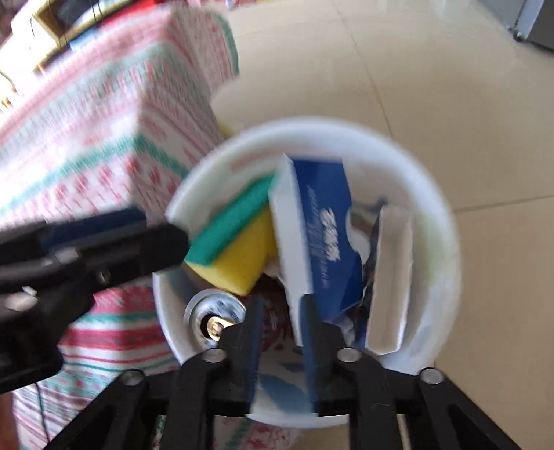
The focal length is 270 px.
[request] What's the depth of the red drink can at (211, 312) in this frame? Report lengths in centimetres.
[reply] 15.6 centimeters.
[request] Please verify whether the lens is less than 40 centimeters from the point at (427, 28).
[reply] No.
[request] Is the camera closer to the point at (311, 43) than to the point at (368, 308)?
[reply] No.
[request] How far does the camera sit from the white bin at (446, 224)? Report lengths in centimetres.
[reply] 12.8 centimeters.
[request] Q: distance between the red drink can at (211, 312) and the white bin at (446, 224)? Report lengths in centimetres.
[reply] 14.5 centimeters.
